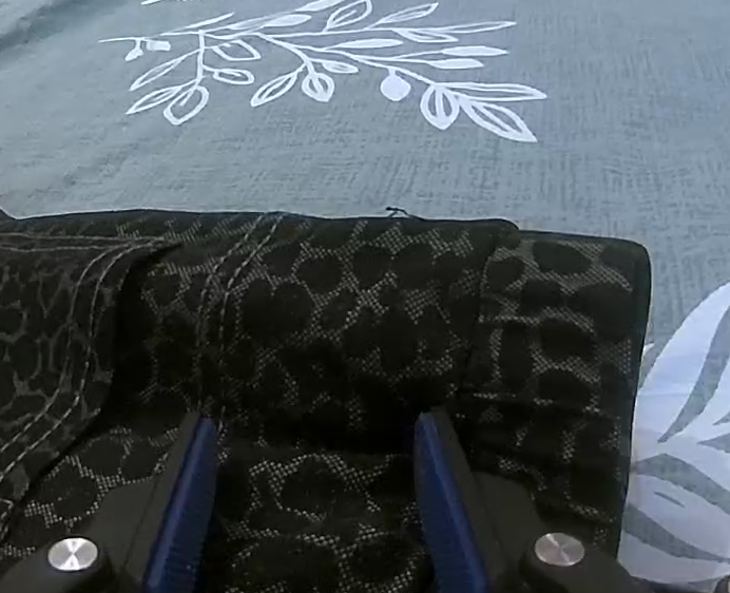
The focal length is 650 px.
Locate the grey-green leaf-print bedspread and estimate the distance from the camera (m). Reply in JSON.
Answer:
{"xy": [685, 85], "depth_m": 0.267}

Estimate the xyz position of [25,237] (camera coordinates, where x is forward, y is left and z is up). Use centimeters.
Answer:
(17.2, 9.9, 1.7)

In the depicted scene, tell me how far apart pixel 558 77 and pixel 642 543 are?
0.754 feet

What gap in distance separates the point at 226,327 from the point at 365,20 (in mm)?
313

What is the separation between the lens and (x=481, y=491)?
0.317ft

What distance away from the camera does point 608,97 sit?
27.1cm

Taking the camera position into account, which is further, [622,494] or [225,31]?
[225,31]

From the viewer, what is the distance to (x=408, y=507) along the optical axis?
0.400ft

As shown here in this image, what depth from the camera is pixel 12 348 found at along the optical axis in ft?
0.50

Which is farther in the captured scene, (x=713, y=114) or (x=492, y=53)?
(x=492, y=53)

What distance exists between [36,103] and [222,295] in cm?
35.6

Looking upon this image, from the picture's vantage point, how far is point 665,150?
235 mm

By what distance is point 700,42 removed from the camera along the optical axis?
0.30 meters

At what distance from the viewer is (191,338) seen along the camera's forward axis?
141 mm

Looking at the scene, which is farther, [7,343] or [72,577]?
[7,343]

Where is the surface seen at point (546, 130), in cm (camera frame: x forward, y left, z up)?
(26.0, -7.7, 6.9)

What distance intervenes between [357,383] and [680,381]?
0.305ft

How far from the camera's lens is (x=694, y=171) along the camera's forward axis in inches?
8.73
